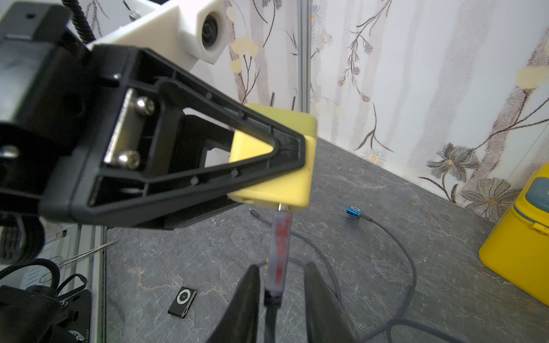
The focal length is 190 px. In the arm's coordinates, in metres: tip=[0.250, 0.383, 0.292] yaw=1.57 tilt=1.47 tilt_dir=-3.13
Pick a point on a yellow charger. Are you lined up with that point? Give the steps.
Yellow charger: pixel (276, 183)
Spot straight below the gripper: (279, 276)
Gap right in the image ~ 0.002 m
Gap up in the image ~ 0.014 m
Image right, in the arm's axes = (cos(yaw), sin(yaw)) = (cos(1.57), sin(1.57)) = (0.001, 1.000)
Image up, in the arm's axes = (-sin(yaw), cos(yaw)) = (-1.000, 0.001)
Move = gap right * image right + gap up * image up = 0.002 * (0.001, 1.000) + 0.014 * (-1.000, 0.001) = (-0.014, 0.002) m
New position = tip + move = (0.250, 0.383) + (-0.014, 0.002) = (0.236, 0.385) m
Length of the move = sqrt((-0.014)**2 + 0.002**2) = 0.014 m
Lined up (within 0.02 m)? 0.014 < 0.02, so yes
